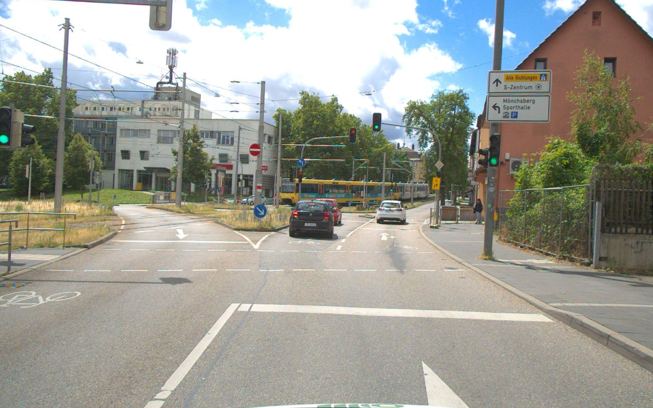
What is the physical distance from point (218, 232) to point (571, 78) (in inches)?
708

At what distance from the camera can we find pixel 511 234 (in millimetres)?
20896

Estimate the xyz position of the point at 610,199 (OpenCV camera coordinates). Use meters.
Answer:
(6.88, -0.03, 13.53)

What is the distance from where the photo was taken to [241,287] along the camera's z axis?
929 centimetres

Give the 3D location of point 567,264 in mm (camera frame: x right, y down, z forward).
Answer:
(5932, 1532, 13845)

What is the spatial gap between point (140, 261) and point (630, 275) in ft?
35.6

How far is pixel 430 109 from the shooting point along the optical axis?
61292 mm

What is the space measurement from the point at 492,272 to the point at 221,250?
743cm

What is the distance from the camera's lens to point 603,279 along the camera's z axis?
11.2m

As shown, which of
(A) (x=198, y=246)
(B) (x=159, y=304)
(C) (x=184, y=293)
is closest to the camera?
(B) (x=159, y=304)

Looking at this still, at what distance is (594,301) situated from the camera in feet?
28.0

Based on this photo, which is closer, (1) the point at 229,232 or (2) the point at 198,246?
(2) the point at 198,246

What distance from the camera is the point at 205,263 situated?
491 inches

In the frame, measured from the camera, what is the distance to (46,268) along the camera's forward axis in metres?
10.8

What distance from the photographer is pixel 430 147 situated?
58002 millimetres

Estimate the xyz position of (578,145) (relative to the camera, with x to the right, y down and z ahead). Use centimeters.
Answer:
(908, -194, 2023)

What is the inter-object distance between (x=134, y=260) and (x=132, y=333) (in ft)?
22.5

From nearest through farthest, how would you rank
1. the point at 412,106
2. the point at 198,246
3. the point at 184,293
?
the point at 184,293 → the point at 198,246 → the point at 412,106

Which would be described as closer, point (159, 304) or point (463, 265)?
point (159, 304)

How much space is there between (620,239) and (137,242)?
44.3ft

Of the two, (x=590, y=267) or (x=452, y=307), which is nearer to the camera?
(x=452, y=307)

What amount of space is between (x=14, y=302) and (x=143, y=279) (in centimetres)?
253

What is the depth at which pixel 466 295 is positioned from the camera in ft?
30.5
